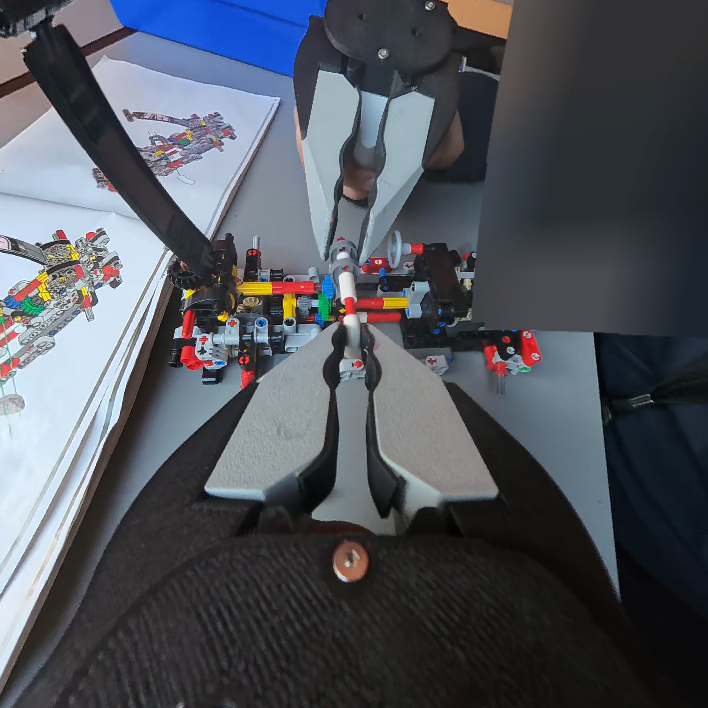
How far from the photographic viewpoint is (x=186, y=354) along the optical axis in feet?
0.544

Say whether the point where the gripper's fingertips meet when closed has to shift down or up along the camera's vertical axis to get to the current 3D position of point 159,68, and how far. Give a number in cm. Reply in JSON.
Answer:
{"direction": "up", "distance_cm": 31.8}

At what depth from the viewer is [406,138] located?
0.163 meters

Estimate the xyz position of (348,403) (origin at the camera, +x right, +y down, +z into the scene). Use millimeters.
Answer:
(-4, 31, 188)

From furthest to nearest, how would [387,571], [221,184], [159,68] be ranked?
1. [159,68]
2. [221,184]
3. [387,571]

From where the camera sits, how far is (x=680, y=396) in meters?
0.212

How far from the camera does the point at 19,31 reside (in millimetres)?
73

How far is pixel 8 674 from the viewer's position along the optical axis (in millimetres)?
109

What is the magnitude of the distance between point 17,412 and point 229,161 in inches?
9.88

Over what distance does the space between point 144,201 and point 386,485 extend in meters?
0.137

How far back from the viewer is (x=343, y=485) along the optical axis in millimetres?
165

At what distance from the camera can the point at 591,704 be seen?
0.037 m

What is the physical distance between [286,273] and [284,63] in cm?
32.3

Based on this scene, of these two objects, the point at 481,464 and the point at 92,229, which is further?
the point at 92,229

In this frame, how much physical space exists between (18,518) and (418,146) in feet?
0.860

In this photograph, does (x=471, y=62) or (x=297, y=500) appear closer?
(x=297, y=500)

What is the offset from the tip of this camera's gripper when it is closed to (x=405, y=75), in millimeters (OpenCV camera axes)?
(29, -141, 14)

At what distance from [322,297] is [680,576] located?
0.353 meters

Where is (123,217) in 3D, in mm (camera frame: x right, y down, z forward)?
(-157, -93, 203)

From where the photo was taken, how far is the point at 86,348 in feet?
0.532

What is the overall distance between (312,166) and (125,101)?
11.73 inches

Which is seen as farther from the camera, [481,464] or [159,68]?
[159,68]

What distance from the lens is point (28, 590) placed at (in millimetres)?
118

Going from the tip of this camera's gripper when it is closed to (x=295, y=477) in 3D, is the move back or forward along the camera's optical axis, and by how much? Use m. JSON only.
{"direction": "back", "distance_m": 0.085}

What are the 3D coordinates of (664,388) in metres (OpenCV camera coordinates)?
(0.231, 0.026, 0.221)

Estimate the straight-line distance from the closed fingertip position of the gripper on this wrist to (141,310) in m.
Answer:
0.124

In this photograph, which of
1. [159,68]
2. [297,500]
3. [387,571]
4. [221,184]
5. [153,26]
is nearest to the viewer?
[387,571]
